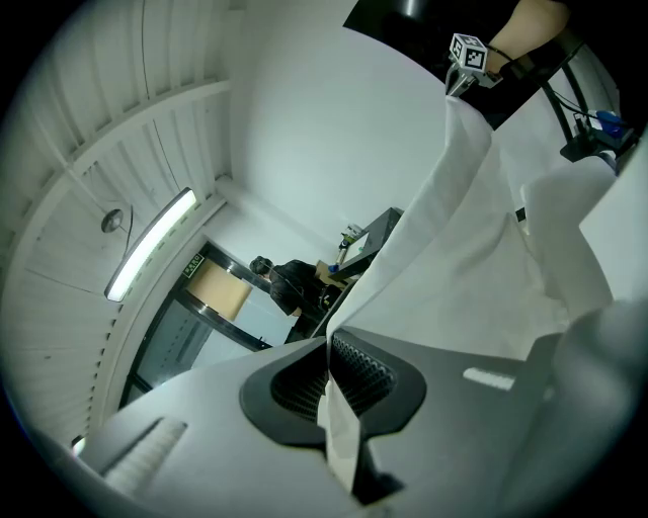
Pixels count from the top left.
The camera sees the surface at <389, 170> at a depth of 3.5 ft.
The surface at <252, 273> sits 7.1 ft from the camera.
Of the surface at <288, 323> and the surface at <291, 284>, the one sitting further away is the surface at <288, 323>.
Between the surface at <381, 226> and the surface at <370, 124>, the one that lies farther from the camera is the surface at <381, 226>.
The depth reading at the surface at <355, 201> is 4.7 ft.
